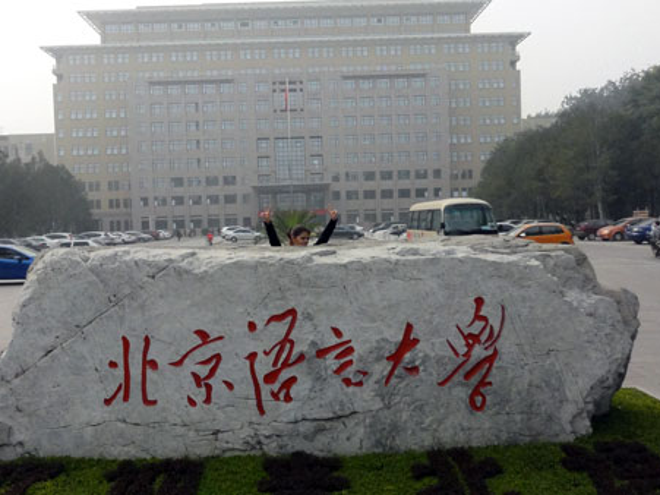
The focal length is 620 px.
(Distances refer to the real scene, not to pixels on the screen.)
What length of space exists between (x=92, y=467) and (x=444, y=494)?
2.00 metres

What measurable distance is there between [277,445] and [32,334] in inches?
65.0

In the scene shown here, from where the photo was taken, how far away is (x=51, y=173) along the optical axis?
52.9m

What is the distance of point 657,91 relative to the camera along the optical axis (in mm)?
37714

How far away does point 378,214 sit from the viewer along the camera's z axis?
249 feet

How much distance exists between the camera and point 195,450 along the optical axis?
3.73m

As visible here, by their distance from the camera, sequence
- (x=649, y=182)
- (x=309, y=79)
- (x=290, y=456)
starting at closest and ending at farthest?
(x=290, y=456), (x=649, y=182), (x=309, y=79)

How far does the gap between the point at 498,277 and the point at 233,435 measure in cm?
189

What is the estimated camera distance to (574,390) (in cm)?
393

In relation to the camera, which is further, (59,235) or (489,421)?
(59,235)

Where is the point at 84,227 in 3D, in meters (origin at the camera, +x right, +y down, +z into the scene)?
(-24.74, -1.99, 61.60)

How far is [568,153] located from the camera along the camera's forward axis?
127 feet

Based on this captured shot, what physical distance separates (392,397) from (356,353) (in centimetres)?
35

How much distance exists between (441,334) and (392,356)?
33cm

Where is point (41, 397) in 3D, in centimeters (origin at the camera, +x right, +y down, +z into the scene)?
(-176, 92, 372)

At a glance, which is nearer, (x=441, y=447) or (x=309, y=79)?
(x=441, y=447)

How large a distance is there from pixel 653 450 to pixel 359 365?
183cm

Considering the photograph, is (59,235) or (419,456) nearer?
(419,456)

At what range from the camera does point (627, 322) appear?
13.6 feet

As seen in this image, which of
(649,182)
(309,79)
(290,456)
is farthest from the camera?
(309,79)

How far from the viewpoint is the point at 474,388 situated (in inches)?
152

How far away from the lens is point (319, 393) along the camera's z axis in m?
3.77

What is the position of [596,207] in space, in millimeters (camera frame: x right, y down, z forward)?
(18538, -2808, 44531)
